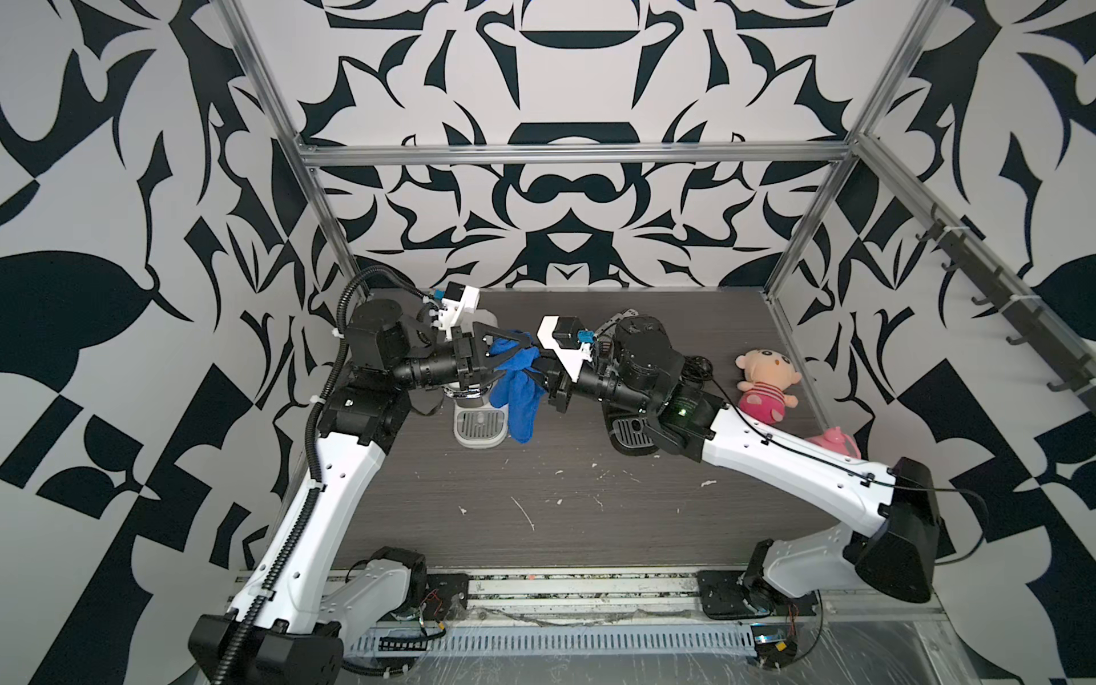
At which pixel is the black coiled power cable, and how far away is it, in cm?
(696, 370), 102.5 cm
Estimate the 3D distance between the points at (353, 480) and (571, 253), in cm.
84.9
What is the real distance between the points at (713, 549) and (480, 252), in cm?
86.9
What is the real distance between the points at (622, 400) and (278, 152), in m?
0.877
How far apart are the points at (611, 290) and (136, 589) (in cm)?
109.9
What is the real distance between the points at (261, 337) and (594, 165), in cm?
78.2
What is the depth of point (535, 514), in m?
0.844
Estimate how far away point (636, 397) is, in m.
0.531
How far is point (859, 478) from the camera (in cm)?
43.9
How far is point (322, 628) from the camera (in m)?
0.455
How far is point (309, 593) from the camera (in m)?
0.391
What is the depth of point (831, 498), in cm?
44.1
